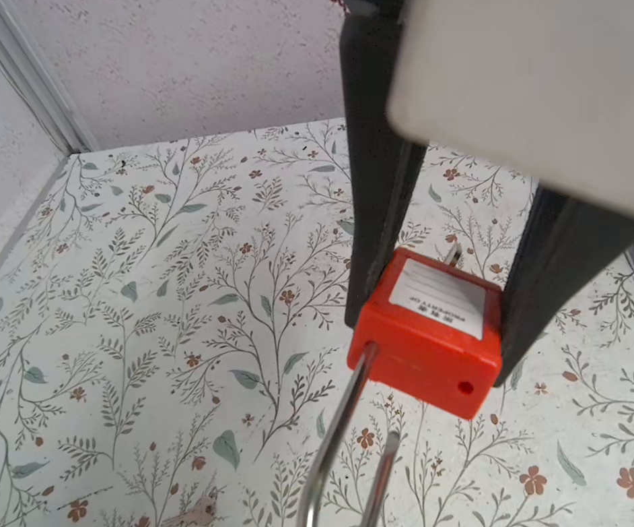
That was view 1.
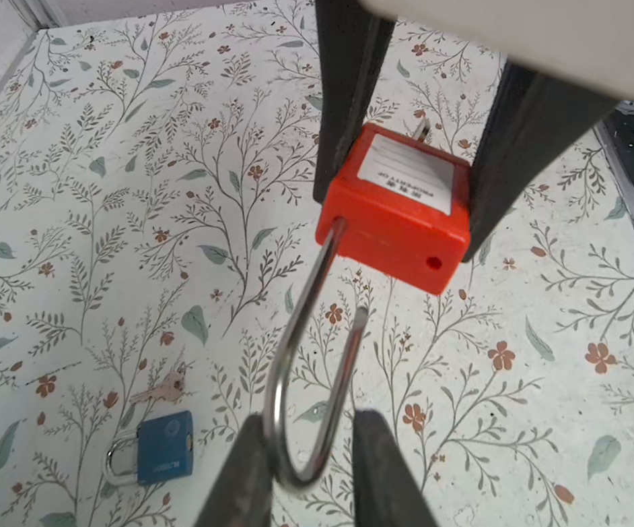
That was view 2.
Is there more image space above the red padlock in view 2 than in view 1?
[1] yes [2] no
[2] no
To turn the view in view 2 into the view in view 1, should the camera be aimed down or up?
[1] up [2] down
[1] up
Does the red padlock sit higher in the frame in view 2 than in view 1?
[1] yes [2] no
[1] yes
